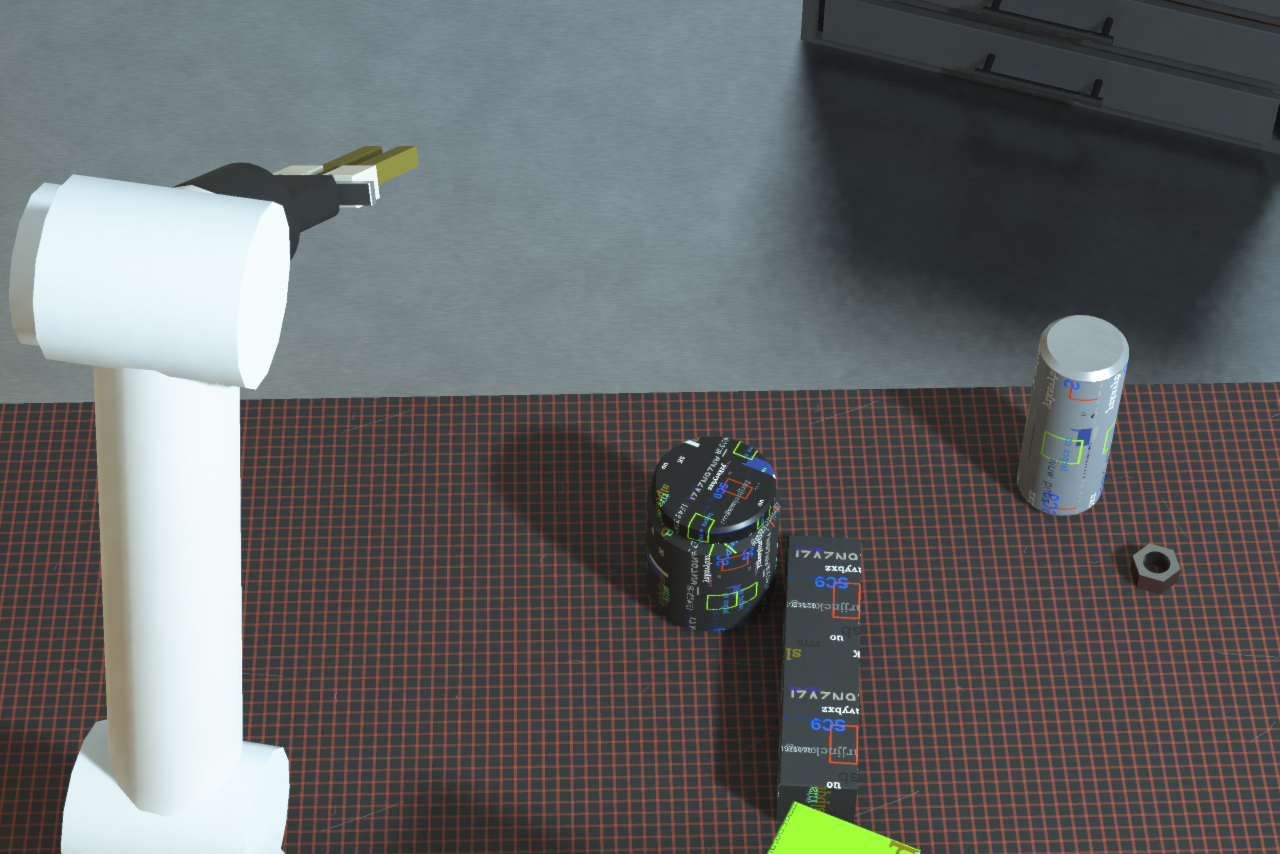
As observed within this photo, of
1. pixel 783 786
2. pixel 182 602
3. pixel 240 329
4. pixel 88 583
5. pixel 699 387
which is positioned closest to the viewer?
pixel 240 329

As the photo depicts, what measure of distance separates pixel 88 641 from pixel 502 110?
4.467 feet

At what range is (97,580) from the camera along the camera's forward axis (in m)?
1.774

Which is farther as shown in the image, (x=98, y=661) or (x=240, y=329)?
(x=98, y=661)

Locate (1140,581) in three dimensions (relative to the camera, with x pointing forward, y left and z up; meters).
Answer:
(1.768, -0.303, -0.094)

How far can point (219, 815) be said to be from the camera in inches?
57.99

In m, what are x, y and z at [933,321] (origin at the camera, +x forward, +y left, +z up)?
(2.827, -0.284, 0.102)

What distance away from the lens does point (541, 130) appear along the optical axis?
299.5 cm

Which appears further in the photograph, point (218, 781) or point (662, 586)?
point (662, 586)

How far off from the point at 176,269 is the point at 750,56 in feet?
5.965

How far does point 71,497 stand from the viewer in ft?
5.955

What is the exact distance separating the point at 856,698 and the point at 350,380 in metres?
1.187

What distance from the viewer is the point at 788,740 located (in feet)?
5.429

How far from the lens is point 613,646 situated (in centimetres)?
174.4

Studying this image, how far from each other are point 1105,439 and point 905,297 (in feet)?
3.591

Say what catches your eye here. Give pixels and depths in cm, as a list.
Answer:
- box [820,677]: 168.3 cm
- jar [712,533]: 167.7 cm

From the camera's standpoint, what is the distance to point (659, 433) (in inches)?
72.90

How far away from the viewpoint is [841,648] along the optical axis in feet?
5.566
